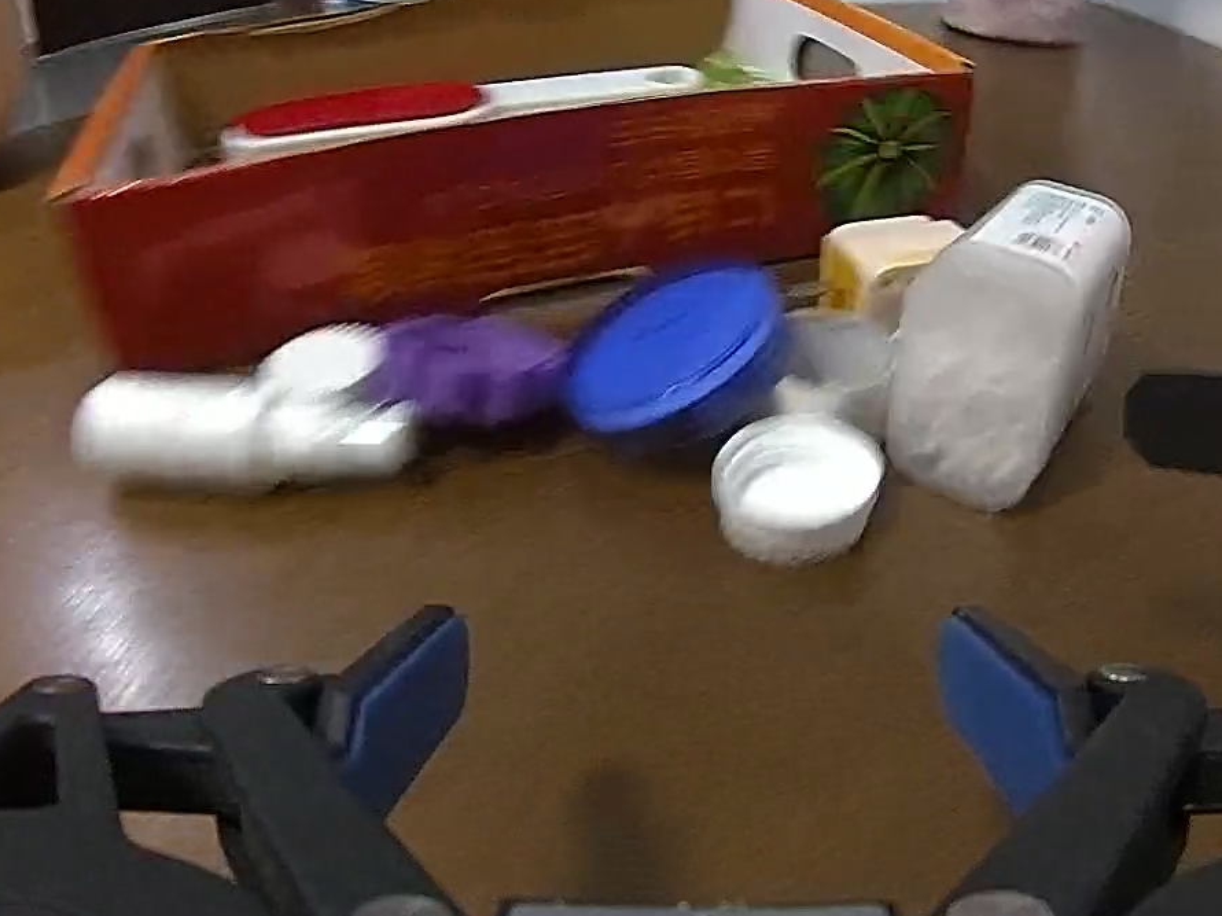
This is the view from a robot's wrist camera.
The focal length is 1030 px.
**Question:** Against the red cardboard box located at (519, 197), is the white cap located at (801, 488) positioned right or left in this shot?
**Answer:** Right

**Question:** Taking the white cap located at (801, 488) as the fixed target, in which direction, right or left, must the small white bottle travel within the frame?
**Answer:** Right

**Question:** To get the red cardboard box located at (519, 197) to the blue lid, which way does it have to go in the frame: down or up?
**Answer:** Down

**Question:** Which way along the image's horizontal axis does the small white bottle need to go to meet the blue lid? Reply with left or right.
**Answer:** Right

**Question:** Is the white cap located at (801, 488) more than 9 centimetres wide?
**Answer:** No

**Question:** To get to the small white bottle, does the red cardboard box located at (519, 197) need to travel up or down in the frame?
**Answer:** Down

